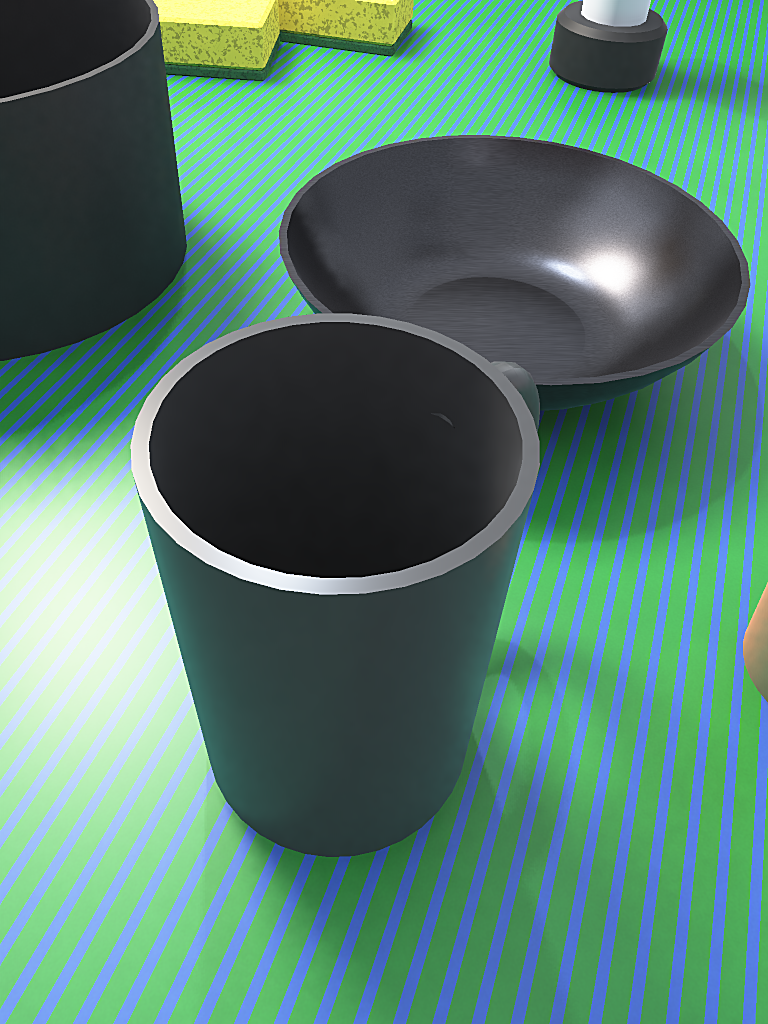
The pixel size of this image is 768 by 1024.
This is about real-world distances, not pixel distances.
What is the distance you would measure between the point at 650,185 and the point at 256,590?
307 mm

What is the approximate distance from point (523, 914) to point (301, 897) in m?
0.053

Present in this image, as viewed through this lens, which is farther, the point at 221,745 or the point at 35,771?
the point at 35,771

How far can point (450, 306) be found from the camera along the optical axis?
352 millimetres

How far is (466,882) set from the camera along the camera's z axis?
0.198 meters

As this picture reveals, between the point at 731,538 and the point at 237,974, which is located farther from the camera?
the point at 731,538

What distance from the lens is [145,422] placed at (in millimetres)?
143

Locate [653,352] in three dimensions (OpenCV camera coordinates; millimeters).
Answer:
(104, -62, 316)

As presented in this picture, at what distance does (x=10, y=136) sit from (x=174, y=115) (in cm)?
23.8

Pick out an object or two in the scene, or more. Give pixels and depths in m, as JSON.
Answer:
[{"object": "sponge", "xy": [219, 37], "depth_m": 0.498}, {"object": "bowl", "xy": [522, 258], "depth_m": 0.375}]

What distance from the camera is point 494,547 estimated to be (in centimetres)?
12.9

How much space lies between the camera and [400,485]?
0.196 m

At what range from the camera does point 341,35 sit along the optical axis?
0.550m

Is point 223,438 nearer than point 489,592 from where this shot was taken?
No

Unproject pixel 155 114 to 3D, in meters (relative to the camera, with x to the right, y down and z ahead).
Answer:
(-0.088, -0.153, 0.316)

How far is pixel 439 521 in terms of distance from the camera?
0.639ft

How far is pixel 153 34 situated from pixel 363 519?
21.7 cm

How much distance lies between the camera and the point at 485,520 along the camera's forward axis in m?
0.174
